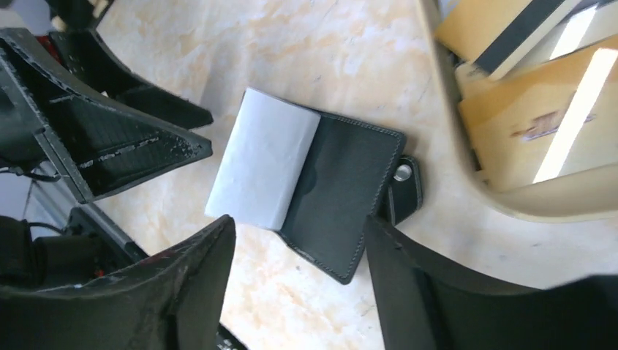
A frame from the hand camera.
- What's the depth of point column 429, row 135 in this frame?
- 198 millimeters.
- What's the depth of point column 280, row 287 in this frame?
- 253 millimeters.
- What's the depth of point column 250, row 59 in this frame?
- 295 millimeters.
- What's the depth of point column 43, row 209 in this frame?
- 551 millimeters.
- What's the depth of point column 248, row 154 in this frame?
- 234 millimeters.
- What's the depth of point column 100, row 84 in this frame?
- 266 millimeters.
